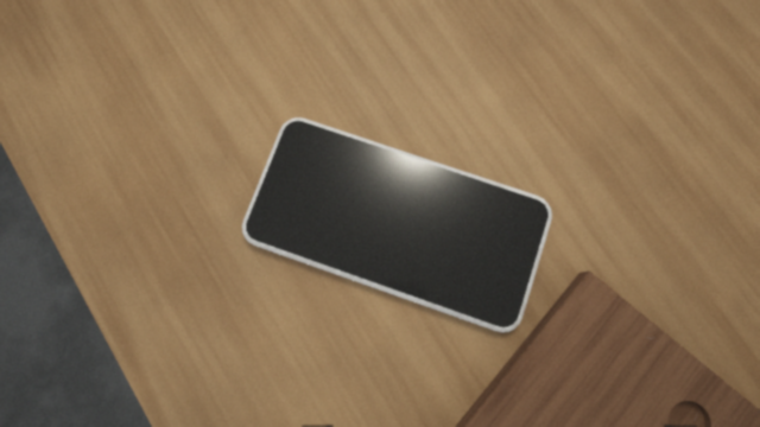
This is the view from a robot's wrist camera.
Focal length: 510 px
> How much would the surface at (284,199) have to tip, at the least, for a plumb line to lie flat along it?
90 degrees
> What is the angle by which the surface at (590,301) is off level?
0 degrees
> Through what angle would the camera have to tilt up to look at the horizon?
80 degrees
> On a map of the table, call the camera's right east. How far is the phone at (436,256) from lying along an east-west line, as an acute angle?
19 degrees
